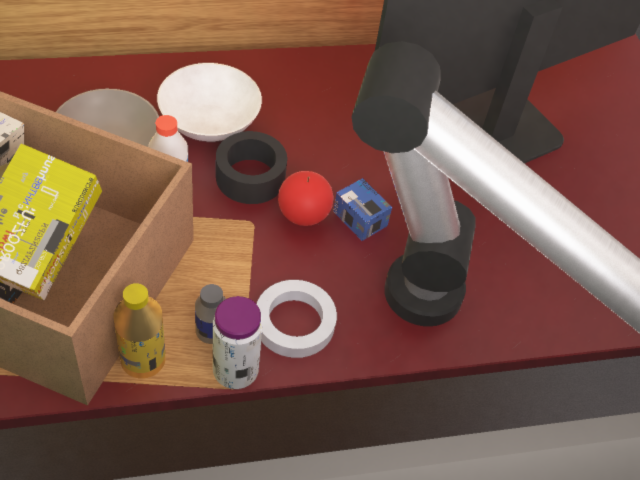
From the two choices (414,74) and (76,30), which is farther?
(76,30)

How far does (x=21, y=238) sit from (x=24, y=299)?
157 millimetres

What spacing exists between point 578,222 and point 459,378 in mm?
1204

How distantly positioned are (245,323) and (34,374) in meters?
0.291

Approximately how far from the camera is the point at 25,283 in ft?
3.621

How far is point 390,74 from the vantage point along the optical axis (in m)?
1.001

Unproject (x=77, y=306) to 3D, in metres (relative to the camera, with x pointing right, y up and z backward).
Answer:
(-0.337, -0.092, -1.248)

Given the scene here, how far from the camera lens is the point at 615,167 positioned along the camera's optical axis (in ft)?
4.986

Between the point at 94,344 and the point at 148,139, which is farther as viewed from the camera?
the point at 148,139

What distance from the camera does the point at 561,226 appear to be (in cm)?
102.4

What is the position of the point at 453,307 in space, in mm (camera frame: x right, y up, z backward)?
(189, -96, -1271)

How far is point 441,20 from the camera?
48.33 inches

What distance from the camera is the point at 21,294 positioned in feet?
4.103

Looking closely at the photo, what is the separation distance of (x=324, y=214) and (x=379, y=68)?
1.207ft

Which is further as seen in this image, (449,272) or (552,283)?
(552,283)

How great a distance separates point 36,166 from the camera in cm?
114.8

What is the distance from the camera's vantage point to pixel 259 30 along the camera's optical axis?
163.8cm
